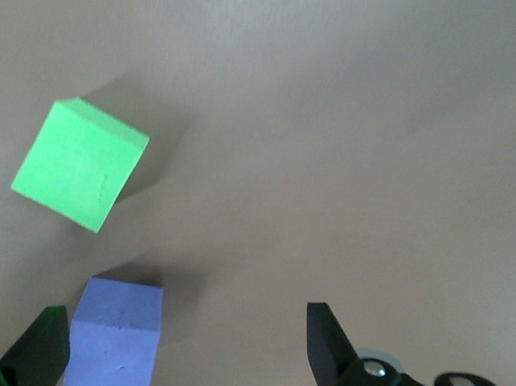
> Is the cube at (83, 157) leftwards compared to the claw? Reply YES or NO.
YES
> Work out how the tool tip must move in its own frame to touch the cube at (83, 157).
left: 6.8 cm, then up: 5.5 cm, then forward: 8.8 cm
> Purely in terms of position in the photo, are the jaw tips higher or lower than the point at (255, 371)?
higher
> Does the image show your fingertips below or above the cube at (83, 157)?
below
